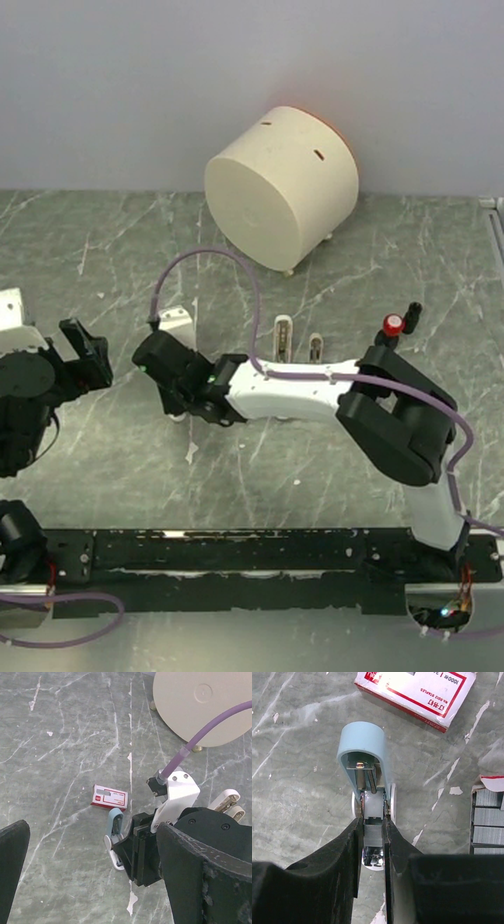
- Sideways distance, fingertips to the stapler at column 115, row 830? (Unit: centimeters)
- right: 2.9 cm
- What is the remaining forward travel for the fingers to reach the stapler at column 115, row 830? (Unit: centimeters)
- 12.4 cm
